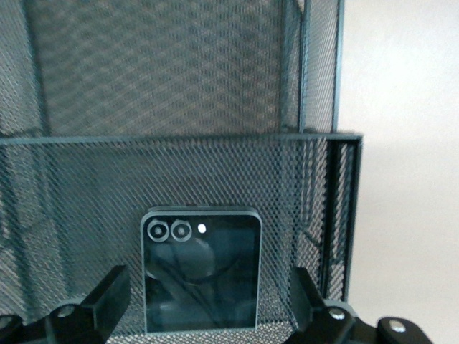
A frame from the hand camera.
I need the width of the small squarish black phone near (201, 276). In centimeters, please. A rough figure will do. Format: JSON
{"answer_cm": 7}

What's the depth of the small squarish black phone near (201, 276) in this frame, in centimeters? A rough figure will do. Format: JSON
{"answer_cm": 17}

